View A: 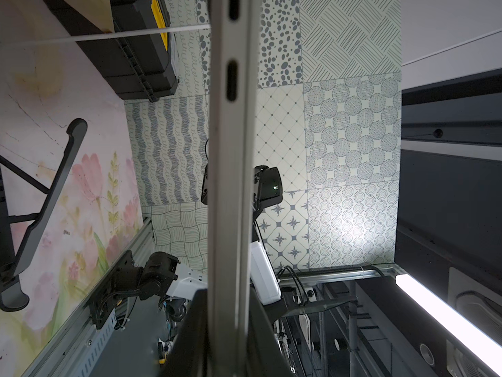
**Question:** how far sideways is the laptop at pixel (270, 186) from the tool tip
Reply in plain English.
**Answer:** Probably 9.4 cm to the right.

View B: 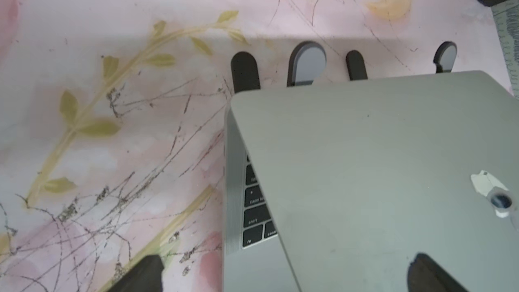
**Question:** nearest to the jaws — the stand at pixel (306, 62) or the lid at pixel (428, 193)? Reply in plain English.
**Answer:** The nearer one: the lid.

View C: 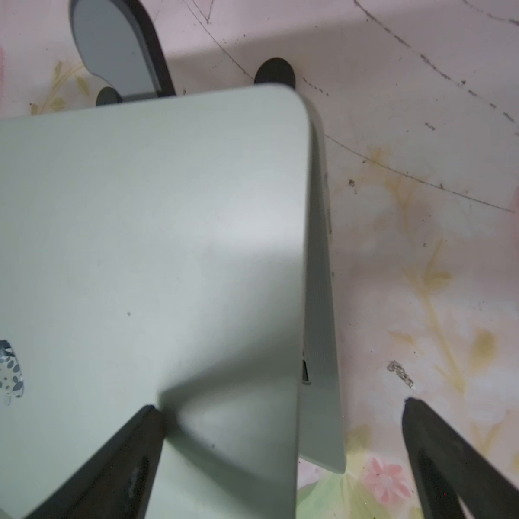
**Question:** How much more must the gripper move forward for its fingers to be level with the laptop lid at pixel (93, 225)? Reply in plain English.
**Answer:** Something like 3.6 cm.

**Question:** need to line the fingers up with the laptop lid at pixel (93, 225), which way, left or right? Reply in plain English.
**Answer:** Left, no doubt.

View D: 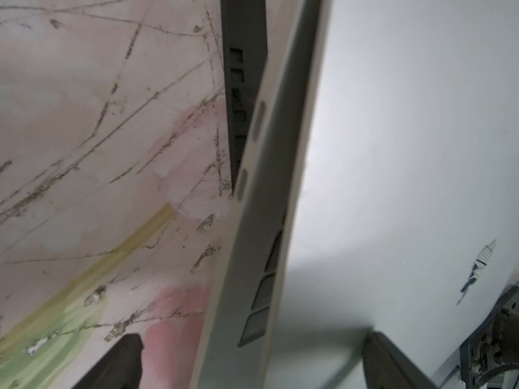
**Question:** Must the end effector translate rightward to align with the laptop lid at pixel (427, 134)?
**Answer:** Yes.

